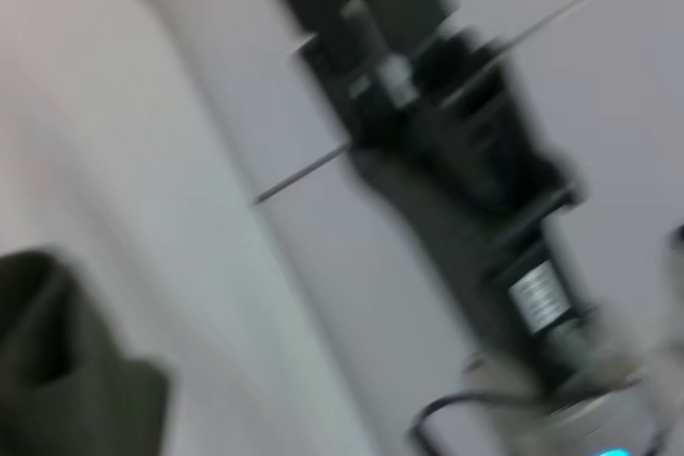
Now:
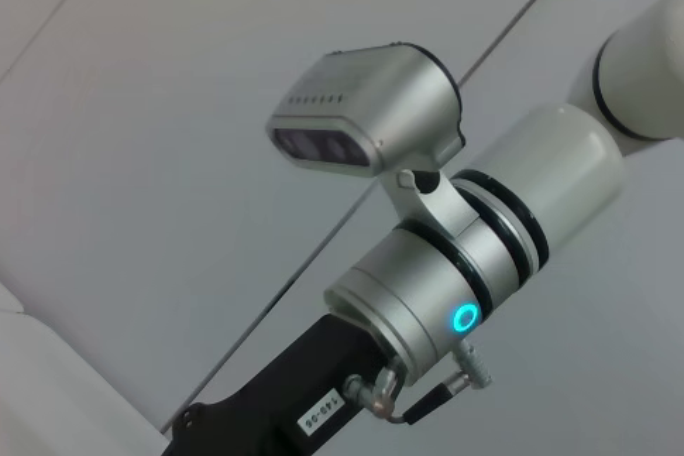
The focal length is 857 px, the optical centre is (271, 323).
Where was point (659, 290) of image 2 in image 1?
out of view
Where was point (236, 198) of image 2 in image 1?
out of view
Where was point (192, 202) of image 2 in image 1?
out of view
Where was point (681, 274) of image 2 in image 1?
out of view
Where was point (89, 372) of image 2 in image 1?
[188, 102]
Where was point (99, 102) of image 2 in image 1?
out of view
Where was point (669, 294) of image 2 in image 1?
out of view
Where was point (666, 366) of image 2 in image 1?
out of view
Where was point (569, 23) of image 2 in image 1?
out of view
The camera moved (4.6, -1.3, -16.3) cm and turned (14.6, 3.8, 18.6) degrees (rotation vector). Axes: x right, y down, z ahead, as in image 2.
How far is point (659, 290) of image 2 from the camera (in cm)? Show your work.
Same point in image 1: out of view, so can't triangulate
Depth: about 76.3 cm
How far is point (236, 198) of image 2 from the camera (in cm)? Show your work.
Same point in image 1: out of view, so can't triangulate
Depth: about 84.9 cm
